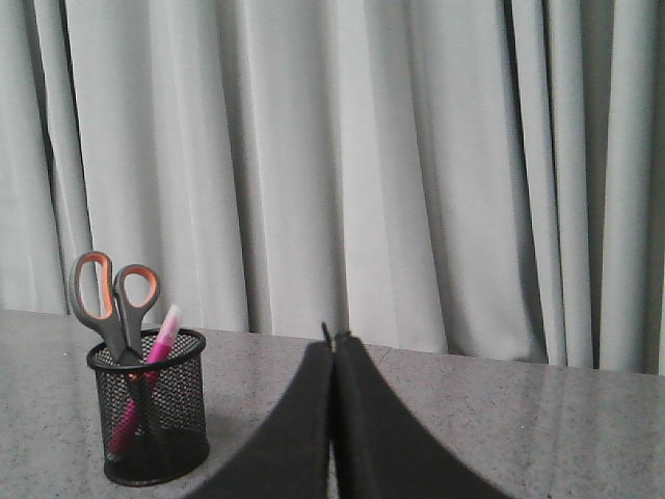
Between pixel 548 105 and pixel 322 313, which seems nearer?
pixel 548 105

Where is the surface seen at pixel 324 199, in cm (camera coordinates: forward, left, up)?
(70.0, 1.6, 5.5)

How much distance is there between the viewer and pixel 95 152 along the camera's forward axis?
0.776 meters

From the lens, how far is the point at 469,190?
0.642 meters

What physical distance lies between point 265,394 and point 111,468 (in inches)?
6.82

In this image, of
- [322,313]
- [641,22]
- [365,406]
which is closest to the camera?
[365,406]

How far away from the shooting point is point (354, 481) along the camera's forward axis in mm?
66

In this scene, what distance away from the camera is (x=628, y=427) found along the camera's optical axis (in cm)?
45.0

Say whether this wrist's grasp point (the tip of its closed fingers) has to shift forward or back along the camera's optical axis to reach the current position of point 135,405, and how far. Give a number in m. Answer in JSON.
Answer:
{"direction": "forward", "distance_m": 0.265}

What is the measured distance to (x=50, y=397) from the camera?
0.540 meters

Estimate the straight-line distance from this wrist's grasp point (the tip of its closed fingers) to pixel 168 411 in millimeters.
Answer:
319

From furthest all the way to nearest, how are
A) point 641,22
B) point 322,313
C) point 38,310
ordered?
point 38,310, point 322,313, point 641,22

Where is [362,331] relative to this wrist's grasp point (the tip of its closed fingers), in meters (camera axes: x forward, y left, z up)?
(0.570, -0.034, -0.093)

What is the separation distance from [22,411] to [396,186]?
0.468 meters

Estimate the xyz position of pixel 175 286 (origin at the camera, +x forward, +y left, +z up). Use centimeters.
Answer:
(82.1, 25.9, -7.7)

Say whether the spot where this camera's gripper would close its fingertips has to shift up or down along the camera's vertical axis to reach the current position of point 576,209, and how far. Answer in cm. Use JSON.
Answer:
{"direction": "up", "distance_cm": 6.6}

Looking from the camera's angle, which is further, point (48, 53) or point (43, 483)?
point (48, 53)

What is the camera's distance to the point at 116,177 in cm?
77.8

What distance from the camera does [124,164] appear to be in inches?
30.46

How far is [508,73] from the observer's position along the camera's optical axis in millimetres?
598

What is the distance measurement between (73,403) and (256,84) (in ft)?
1.403

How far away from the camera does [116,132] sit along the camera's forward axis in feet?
2.514

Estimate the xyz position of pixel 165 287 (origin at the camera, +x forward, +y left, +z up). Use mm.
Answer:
(822, 275, -78)

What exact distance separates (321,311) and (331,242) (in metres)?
0.097

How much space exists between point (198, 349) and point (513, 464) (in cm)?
26.2

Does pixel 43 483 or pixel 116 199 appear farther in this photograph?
pixel 116 199

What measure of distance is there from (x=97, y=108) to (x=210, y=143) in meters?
0.197
